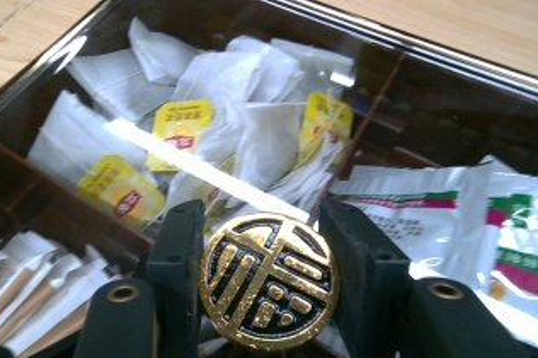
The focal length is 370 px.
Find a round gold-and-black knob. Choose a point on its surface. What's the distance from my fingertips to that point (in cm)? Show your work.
Where the fingertips would meet: at (259, 231), depth ≈ 11.2 cm
Round gold-and-black knob: at (268, 282), depth ≈ 8.5 cm
Ahead = object depth - fingertip depth = 8.5 - 11.2 = -2.7 cm
Right of the fingertips ≈ 0.0 cm
Down from the fingertips ≈ 1.0 cm
Straight-line distance = √(ahead² + right² + down²) = √((-2.7)² + 0.0² + 1.0²) = 2.9 cm
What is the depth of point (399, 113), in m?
0.180
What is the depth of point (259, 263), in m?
0.087
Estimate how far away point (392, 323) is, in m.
0.074
